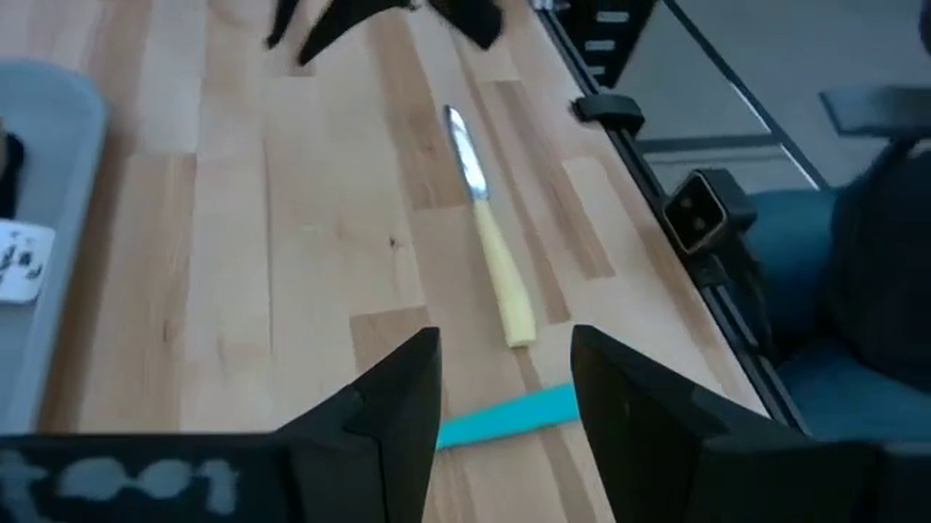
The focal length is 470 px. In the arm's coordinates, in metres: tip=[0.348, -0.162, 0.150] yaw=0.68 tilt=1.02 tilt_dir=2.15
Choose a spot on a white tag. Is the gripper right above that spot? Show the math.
White tag: pixel (26, 238)
Going straight down, the gripper lands at: (440, 497)
Gap right in the picture ≈ -0.236 m
Gap up in the picture ≈ 0.118 m
Picture right, in the arm's axes = (cos(yaw), sin(yaw)) = (cos(0.68), sin(0.68)) = (0.778, 0.629)
Picture up, in the arm's axes = (-sin(yaw), cos(yaw)) = (-0.629, 0.778)
Move = gap right * picture right + gap up * picture up = -0.236 * (0.778, 0.629) + 0.118 * (-0.629, 0.778) = (-0.258, -0.057) m
Target = tip + move = (0.348, -0.162) + (-0.258, -0.057) = (0.090, -0.219) m
Distance to move = sqrt((-0.258)^2 + (-0.057)^2) = 0.264 m
Lined up (within 0.02 m)? 0.264 >= 0.02, so no
